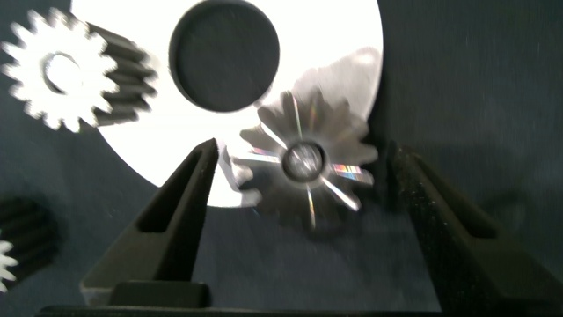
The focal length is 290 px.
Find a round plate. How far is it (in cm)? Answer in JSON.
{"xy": [329, 30], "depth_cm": 12.4}
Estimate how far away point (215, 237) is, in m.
0.151
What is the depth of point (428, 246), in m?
0.093
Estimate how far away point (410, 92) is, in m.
0.132
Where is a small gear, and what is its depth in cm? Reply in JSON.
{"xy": [76, 69], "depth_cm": 10.1}
